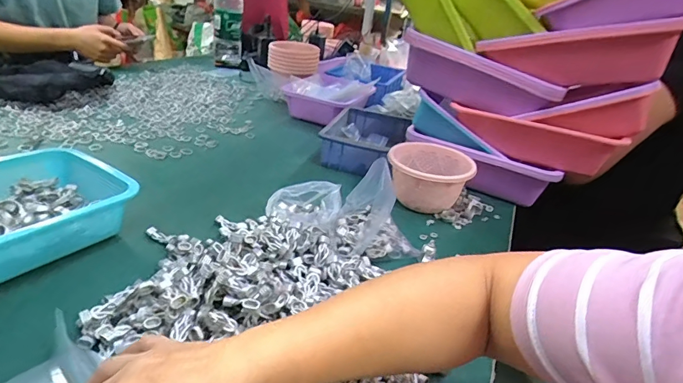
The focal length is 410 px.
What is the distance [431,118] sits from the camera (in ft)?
2.682

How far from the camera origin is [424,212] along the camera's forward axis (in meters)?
0.716

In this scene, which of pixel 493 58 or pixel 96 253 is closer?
pixel 96 253

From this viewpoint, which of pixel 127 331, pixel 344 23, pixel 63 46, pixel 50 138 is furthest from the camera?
pixel 344 23

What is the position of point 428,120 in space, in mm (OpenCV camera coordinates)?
(176, -144, 830)

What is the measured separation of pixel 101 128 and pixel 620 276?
92.0 cm

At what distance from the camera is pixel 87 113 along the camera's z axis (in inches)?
36.11

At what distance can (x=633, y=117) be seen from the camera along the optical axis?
619mm

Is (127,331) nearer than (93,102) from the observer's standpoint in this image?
Yes

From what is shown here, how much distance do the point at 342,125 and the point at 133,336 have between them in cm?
70.9

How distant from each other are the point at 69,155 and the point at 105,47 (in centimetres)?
79.7

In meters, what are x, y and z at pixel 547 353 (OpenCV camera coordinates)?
(0.127, 0.101, 0.254)

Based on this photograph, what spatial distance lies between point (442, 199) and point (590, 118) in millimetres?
257

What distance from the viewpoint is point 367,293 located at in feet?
0.984

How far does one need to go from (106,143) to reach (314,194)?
0.467 metres

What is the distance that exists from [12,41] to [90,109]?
0.484 meters

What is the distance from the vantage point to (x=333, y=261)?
478 mm

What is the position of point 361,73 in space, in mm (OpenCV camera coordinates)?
(61, -366, 1275)

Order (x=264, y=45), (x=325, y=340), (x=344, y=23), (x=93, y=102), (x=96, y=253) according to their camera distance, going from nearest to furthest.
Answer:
1. (x=325, y=340)
2. (x=96, y=253)
3. (x=93, y=102)
4. (x=264, y=45)
5. (x=344, y=23)

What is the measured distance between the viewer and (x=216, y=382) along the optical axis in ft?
0.835

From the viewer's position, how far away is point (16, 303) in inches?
17.12

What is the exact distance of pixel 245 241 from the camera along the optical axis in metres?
0.472

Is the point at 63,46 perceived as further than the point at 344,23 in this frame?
No
